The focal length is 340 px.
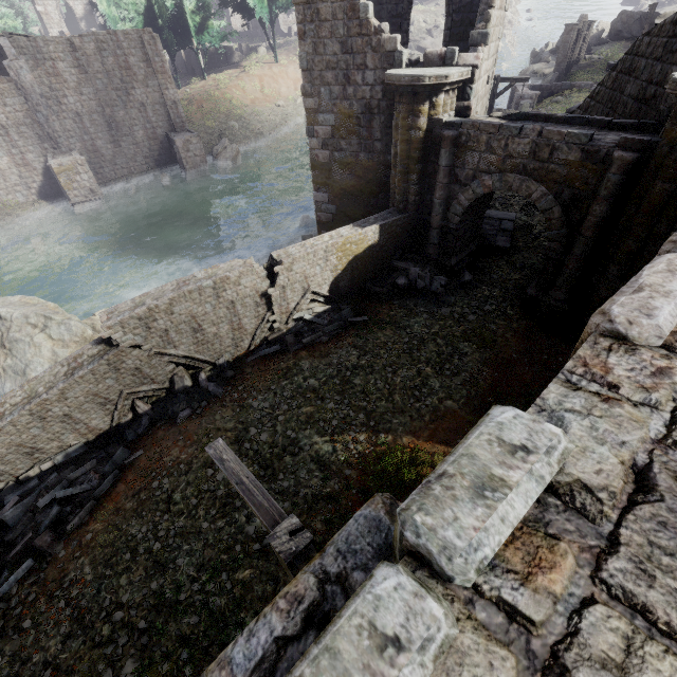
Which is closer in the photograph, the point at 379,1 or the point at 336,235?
the point at 336,235

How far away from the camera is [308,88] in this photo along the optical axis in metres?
12.2

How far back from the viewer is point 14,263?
76.5ft

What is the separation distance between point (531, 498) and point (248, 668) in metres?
1.04

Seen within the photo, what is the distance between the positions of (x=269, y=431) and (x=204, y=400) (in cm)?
236

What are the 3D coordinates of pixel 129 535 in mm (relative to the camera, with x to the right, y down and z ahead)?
(-4672, 4412, 7570)

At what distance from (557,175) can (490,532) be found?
1065cm

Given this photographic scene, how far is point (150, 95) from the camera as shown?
29062 millimetres

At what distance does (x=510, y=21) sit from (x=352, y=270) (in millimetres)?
77235

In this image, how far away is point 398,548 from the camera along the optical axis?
1.13m

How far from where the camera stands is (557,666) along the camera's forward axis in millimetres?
813

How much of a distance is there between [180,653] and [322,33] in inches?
652

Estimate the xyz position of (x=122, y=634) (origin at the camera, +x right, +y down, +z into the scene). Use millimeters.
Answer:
(-4052, 5537, 6340)

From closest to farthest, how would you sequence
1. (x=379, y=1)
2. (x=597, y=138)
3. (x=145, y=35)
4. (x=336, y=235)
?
(x=597, y=138) → (x=336, y=235) → (x=379, y=1) → (x=145, y=35)

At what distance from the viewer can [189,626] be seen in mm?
6316

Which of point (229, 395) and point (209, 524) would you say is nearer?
point (209, 524)

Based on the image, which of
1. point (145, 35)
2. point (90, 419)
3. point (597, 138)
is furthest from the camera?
point (145, 35)

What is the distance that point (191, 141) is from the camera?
29.4 meters

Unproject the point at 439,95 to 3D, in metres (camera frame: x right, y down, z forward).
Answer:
(2.97, -7.13, 9.94)

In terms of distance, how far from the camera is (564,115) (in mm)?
9531

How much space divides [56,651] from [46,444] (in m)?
4.73

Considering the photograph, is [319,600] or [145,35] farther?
[145,35]

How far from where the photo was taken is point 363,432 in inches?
344
